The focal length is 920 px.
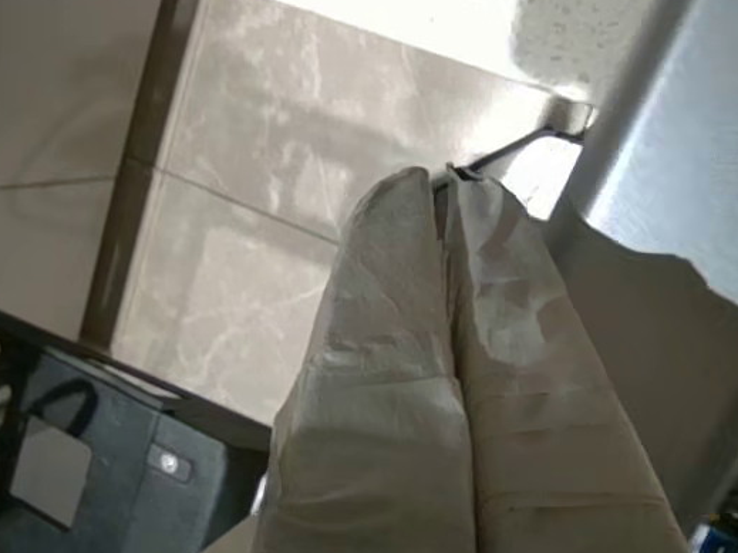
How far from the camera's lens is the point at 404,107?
1.171 m

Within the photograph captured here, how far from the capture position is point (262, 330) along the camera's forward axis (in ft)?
4.286

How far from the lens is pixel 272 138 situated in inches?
49.00

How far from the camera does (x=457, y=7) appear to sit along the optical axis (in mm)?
389

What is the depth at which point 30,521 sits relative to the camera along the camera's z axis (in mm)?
557

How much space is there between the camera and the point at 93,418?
20.61 inches

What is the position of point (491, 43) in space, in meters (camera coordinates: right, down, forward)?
(0.051, -0.098, 0.386)

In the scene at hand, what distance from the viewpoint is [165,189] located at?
132.8 centimetres

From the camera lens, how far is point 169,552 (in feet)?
1.673

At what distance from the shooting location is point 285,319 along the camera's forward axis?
4.234 feet

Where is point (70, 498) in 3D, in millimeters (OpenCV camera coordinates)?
(-179, 132, 547)
